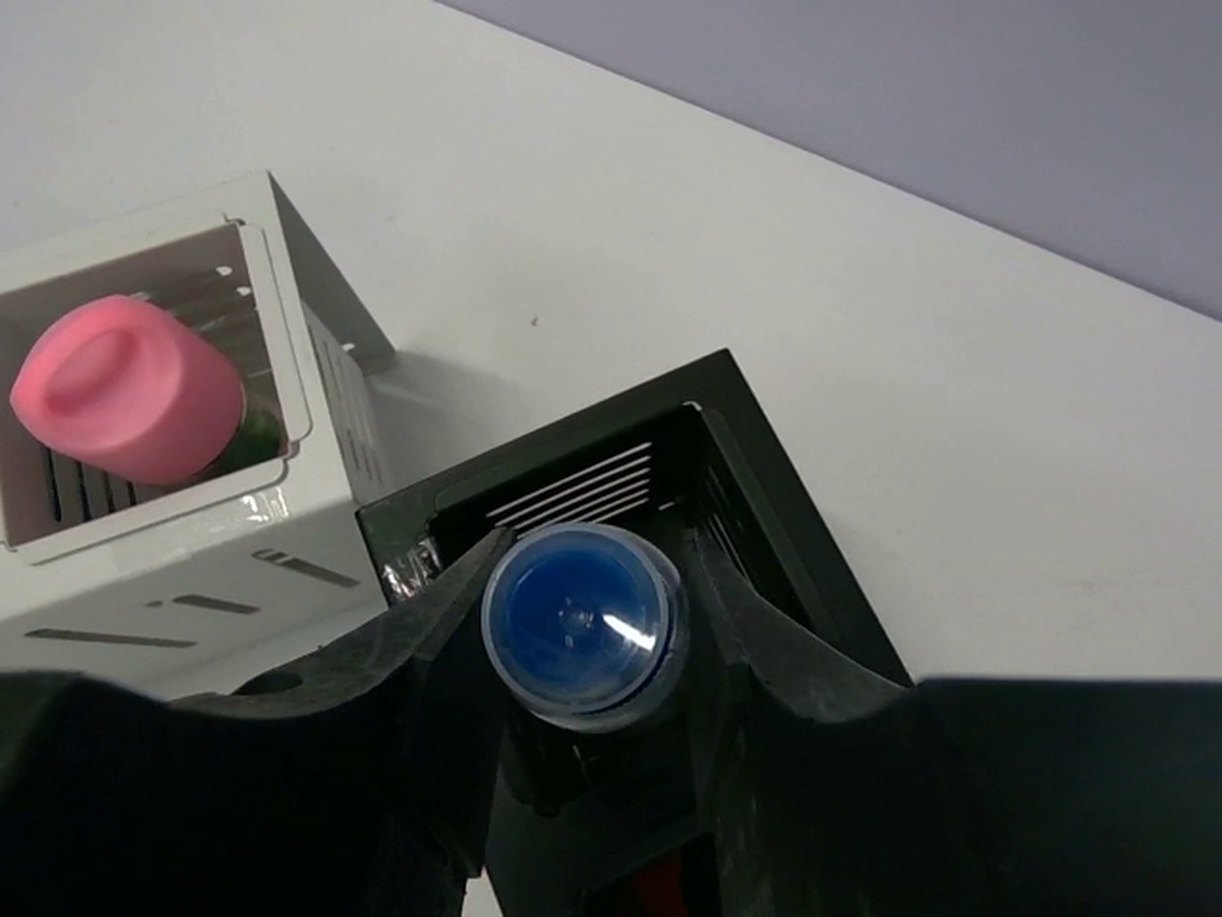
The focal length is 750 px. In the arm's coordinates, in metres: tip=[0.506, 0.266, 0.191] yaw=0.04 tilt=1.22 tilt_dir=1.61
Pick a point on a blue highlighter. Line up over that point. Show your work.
Blue highlighter: pixel (583, 619)
Going straight down, the gripper lands at: (619, 639)
Error right in the picture ≈ -0.001 m
Error up in the picture ≈ -0.018 m, ignoring height (the point only appears above the landing spot because of the viewpoint)
Picture right, in the arm's axes = (cos(yaw), sin(yaw)) = (cos(0.04), sin(0.04)) = (0.999, 0.040)
Picture up, in the arm's axes = (-sin(yaw), cos(yaw)) = (-0.040, 0.999)
Move = error right · picture right + error up · picture up = -0.001 · (0.999, 0.040) + (-0.018) · (-0.040, 0.999) = (0.000, -0.018) m
Target = tip + move = (0.506, 0.266) + (0.000, -0.018) = (0.506, 0.248) m
Length of the move = √(0.000² + (-0.018)²) = 0.018 m
Lined up before the move (within 0.02 m)? 0.018 < 0.02, so yes
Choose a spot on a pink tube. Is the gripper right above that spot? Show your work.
Pink tube: pixel (125, 392)
Going straight down, the gripper lands at: (619, 639)
Error right in the picture ≈ -0.114 m
Error up in the picture ≈ 0.041 m
Picture right, in the arm's axes = (cos(yaw), sin(yaw)) = (cos(0.04), sin(0.04)) = (0.999, 0.040)
Picture up, in the arm's axes = (-sin(yaw), cos(yaw)) = (-0.040, 0.999)
Move = error right · picture right + error up · picture up = -0.114 · (0.999, 0.040) + 0.041 · (-0.040, 0.999) = (-0.116, 0.036) m
Target = tip + move = (0.506, 0.266) + (-0.116, 0.036) = (0.390, 0.302) m
Length of the move = √((-0.116)² + 0.036²) = 0.121 m
Lined up (within 0.02 m)? 0.121 ≥ 0.02, so no
